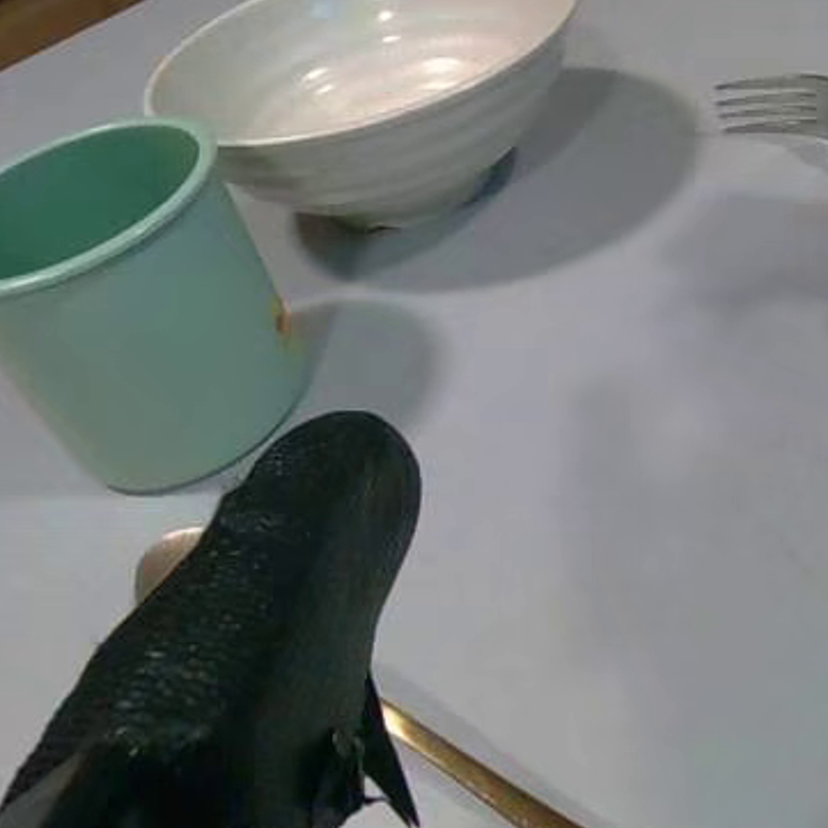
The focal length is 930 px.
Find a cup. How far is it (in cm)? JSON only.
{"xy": [97, 264], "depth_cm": 21.1}
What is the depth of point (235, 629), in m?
0.063
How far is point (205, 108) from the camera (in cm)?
35.3
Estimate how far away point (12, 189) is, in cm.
26.5
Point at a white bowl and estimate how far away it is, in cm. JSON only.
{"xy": [361, 92], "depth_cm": 38.6}
